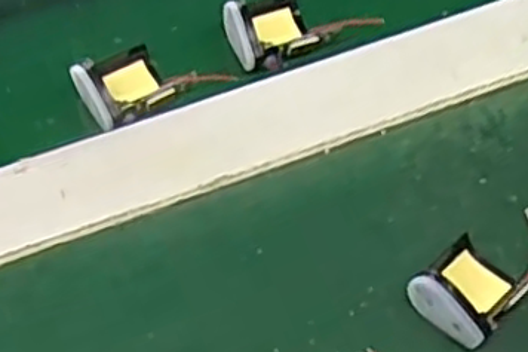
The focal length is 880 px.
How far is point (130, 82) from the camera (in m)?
0.420
